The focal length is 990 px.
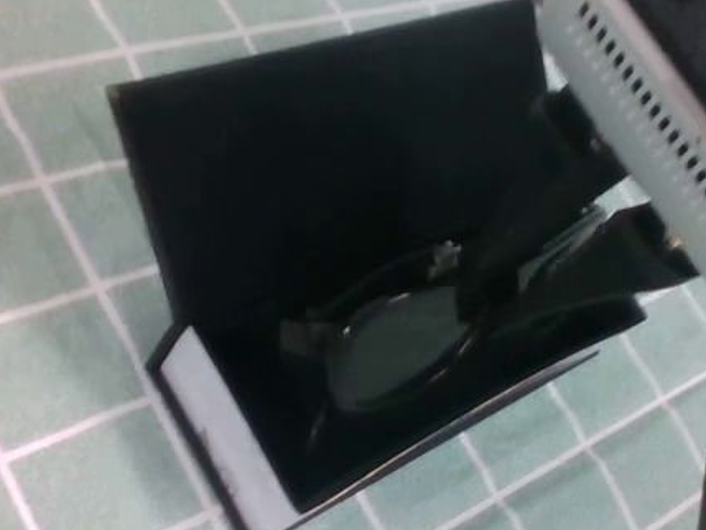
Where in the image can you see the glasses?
[397,339]

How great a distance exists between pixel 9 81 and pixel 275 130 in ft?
0.344

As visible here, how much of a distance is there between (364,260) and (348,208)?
0.018 m

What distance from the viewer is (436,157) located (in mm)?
334

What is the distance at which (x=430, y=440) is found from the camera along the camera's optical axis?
1.028 ft

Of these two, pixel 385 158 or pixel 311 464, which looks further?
pixel 385 158

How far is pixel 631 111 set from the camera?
19.0cm

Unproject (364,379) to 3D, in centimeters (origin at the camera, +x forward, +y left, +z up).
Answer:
(29.3, -0.3, -3.4)

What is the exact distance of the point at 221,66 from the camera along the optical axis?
11.49 inches

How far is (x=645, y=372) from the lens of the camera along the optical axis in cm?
40.1

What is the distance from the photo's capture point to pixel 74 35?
1.200 feet

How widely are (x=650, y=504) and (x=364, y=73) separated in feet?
0.639

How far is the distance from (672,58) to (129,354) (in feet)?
0.646

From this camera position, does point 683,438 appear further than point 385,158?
Yes

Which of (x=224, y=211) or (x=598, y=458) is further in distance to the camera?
(x=598, y=458)

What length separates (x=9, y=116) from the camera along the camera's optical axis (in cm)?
33.9

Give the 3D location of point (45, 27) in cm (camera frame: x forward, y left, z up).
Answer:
(36.2, 10.7, 8.3)

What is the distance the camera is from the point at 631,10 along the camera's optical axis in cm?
18.7
